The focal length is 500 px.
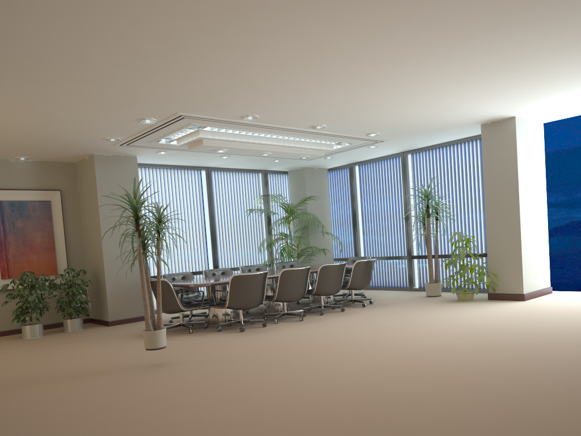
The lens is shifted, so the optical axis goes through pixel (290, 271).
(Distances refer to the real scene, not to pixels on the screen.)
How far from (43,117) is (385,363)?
515 centimetres

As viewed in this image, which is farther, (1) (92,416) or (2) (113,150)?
(2) (113,150)

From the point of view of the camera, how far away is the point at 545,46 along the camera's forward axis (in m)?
5.10

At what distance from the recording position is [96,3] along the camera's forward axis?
3583 mm

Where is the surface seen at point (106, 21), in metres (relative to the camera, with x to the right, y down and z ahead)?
(-1.42, -1.93, 3.87)

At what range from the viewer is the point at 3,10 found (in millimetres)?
3585

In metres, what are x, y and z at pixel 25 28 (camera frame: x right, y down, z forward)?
(-2.05, -1.88, 3.88)

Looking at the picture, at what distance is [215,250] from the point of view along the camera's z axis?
1113 centimetres

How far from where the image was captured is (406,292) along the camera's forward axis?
10.8 m

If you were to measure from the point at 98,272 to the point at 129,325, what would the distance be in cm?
115

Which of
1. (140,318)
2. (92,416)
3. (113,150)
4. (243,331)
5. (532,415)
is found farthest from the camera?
(140,318)

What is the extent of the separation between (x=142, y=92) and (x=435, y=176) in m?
6.74

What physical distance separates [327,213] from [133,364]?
778cm

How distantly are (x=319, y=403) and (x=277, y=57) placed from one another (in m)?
3.27

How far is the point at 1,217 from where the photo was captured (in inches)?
338

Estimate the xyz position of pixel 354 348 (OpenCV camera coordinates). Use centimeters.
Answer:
(72, 87, 567)

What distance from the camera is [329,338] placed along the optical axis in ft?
20.9

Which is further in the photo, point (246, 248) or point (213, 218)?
point (246, 248)

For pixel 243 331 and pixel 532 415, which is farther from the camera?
pixel 243 331

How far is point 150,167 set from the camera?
33.2 feet

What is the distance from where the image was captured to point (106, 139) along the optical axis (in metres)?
7.67

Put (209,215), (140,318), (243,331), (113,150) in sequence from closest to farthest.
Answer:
(243,331), (113,150), (140,318), (209,215)

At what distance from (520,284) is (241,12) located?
6550 mm
